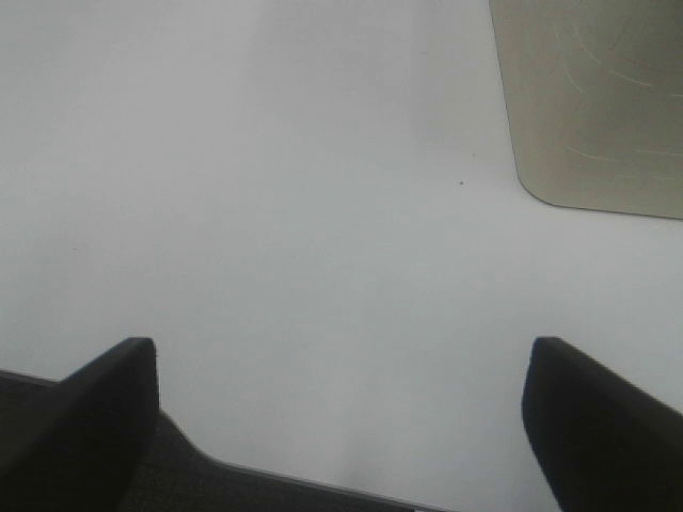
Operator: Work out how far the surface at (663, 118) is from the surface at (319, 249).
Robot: The surface at (663, 118) and the surface at (319, 249) sit about 234 mm from each other.
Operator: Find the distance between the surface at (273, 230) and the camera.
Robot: The camera is separated from the surface at (273, 230) by 393 mm.
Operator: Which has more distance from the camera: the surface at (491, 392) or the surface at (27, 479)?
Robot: Depth comparison of the surface at (27, 479) and the surface at (491, 392): the farther is the surface at (491, 392).
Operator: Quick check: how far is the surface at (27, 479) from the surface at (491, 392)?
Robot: From the surface at (27, 479) to the surface at (491, 392) it is 306 mm.
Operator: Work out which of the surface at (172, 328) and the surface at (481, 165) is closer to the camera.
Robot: In the comparison between the surface at (172, 328) and the surface at (481, 165), the closer to the camera is the surface at (172, 328).
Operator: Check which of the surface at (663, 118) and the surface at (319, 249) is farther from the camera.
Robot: Between the surface at (663, 118) and the surface at (319, 249), the more distant from the lens is the surface at (319, 249).
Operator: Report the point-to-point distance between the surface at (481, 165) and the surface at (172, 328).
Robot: The surface at (481, 165) and the surface at (172, 328) sit about 273 mm from each other.
